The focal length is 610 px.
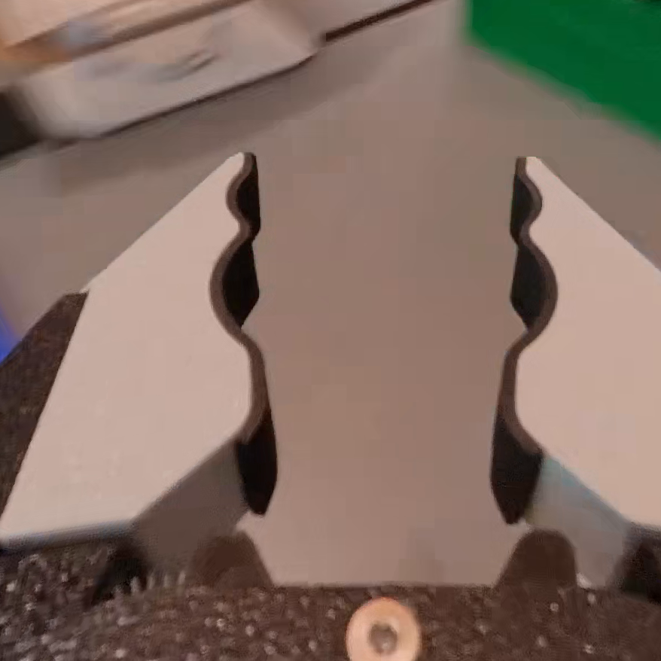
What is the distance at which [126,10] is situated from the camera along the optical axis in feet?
1.20

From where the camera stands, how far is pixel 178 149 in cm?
45.4

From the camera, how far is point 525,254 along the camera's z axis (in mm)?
100

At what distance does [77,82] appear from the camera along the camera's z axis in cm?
51.0

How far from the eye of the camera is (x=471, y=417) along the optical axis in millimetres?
310

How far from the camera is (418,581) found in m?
0.27

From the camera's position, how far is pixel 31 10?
0.35m
